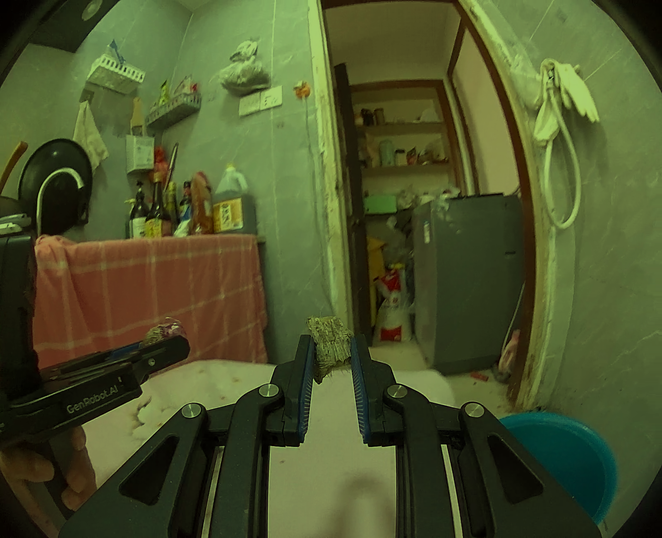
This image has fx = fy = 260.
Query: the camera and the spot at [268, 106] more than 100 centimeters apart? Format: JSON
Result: {"answer": false}
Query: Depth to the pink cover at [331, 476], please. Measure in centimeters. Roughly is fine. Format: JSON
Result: {"answer_cm": 17}
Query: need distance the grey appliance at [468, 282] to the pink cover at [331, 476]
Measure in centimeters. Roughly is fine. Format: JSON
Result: {"answer_cm": 106}
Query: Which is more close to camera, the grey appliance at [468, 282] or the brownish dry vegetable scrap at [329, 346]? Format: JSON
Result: {"answer": "brownish dry vegetable scrap"}
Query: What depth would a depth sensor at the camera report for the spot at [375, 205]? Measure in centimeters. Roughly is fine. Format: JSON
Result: {"answer_cm": 178}
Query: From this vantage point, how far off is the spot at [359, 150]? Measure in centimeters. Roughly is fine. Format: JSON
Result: {"answer_cm": 184}
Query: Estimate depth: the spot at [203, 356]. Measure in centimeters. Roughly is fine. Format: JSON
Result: {"answer_cm": 50}
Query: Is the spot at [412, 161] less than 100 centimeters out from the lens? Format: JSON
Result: {"answer": false}
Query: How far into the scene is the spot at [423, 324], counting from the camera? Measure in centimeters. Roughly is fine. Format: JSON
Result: {"answer_cm": 131}
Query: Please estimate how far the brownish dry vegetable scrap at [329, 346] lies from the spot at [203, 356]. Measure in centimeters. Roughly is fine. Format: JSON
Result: {"answer_cm": 49}
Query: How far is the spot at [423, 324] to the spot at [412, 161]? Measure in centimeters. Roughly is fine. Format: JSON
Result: {"answer_cm": 130}
